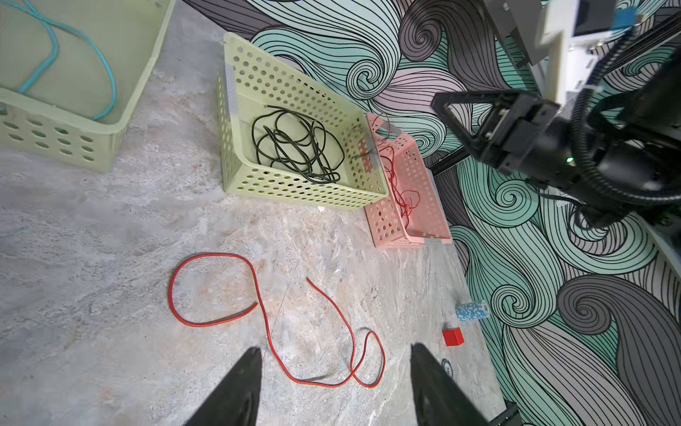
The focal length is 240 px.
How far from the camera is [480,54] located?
60.5 centimetres

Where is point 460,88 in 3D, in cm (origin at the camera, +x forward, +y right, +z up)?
(68.1, 35.6, 34.7)

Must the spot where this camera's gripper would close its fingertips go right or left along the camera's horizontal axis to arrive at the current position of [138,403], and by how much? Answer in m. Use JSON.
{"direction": "left", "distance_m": 0.170}

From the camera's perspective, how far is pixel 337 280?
15.72 inches

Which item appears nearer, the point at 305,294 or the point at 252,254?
the point at 252,254

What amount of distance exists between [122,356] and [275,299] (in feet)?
0.501

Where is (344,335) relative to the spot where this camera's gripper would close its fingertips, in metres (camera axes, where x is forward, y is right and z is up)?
(0.271, 0.013, -0.118)

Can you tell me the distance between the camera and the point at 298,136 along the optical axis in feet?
1.536

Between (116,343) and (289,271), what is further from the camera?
(289,271)

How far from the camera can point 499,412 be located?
0.571 metres

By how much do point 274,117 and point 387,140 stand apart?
31.7 cm

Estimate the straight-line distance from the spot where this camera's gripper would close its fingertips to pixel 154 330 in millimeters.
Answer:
226

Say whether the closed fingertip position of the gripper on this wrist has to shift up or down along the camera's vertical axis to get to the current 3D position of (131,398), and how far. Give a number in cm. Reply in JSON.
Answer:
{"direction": "down", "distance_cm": 9.4}

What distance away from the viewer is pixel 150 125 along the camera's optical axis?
29.7 cm

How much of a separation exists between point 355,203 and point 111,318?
35.7cm

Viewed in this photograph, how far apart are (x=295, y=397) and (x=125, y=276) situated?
22.4 centimetres

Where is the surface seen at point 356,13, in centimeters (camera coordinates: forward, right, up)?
(49.8, 4.5, 40.0)

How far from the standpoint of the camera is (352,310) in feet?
1.297

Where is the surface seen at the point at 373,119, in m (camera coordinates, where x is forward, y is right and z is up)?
(0.555, 0.087, 0.214)

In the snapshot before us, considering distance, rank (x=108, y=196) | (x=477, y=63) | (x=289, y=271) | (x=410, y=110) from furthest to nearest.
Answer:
(x=410, y=110), (x=477, y=63), (x=289, y=271), (x=108, y=196)

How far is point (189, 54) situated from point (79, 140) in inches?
9.75

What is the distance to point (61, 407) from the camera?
179 mm

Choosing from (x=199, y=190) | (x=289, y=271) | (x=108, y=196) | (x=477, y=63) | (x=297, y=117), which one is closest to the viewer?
(x=108, y=196)

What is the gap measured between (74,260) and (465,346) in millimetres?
716

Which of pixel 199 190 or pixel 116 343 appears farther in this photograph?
pixel 199 190

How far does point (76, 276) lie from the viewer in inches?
8.24

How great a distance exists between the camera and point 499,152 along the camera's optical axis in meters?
0.235
